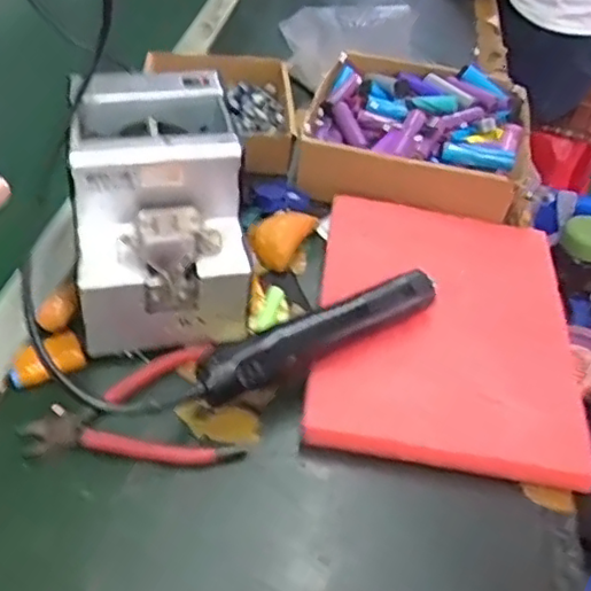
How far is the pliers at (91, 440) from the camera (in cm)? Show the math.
Opposite edges: (21, 431), (246, 451)
Actual span parallel to the image plane ≈ 16.0 cm
Apparent span = sqrt((246 - 21)^2 + (451 - 431)^2) = 226 px
Focal length ≈ 720 px
Depth = focal length * actual span / apparent span = 720 * 16.0 / 226 = 51.0 cm
